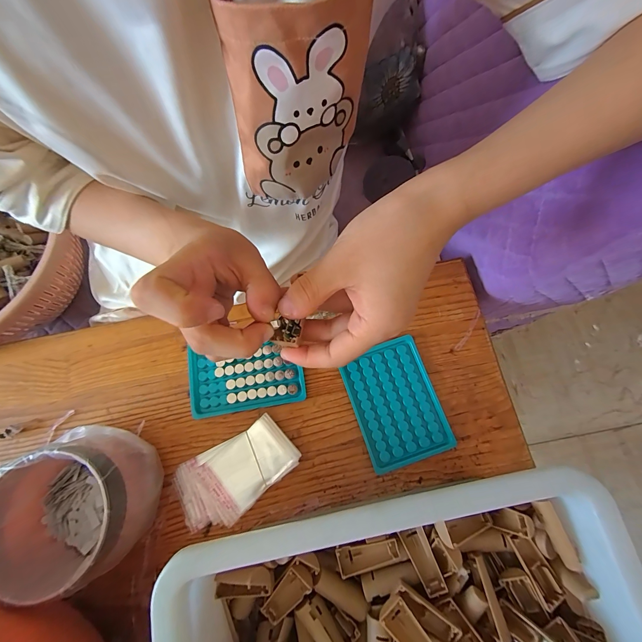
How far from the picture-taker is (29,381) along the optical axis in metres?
0.365

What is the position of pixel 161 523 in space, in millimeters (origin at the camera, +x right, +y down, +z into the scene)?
(-170, 216, 321)

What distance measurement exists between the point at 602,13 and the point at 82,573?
1.673ft

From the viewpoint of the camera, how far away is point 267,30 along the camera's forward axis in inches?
5.61

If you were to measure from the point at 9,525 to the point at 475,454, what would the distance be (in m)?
0.455

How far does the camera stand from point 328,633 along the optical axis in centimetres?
22.4

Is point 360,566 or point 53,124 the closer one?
point 53,124

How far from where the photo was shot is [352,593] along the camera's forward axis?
0.241 metres

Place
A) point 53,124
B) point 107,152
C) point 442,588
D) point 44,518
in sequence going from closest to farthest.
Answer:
point 53,124
point 107,152
point 442,588
point 44,518

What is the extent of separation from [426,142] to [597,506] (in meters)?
0.484

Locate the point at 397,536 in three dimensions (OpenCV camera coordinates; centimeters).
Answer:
(6.3, 17.7, 24.7)

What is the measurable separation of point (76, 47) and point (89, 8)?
0.021 metres

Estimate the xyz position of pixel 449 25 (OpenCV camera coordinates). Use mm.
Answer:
(164, -375, 382)

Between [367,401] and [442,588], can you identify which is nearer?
[442,588]

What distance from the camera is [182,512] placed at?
32.5 centimetres

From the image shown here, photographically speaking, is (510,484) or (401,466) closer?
(510,484)

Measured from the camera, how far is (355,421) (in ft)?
1.120

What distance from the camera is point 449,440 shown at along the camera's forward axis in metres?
0.329

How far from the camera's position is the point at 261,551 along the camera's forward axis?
21.2 centimetres

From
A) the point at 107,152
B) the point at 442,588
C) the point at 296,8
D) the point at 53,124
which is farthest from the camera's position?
the point at 442,588

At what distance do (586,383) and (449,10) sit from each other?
36.06 inches

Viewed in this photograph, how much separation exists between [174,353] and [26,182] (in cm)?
20.6

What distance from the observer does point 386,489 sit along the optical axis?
323 mm
